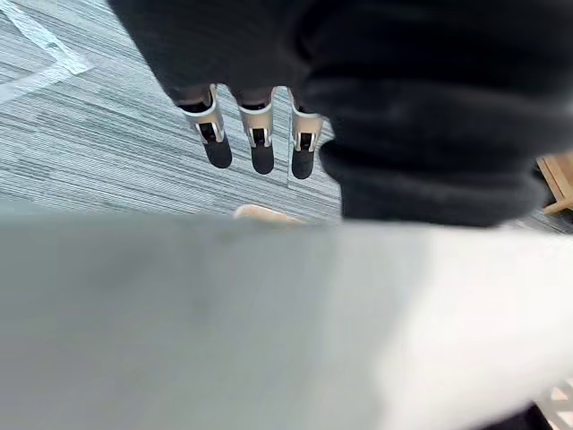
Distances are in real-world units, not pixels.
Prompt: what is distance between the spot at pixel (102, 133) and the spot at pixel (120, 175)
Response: roughly 111 mm

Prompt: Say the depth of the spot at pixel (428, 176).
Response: roughly 50 mm

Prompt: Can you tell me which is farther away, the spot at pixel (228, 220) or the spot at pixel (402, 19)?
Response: the spot at pixel (228, 220)

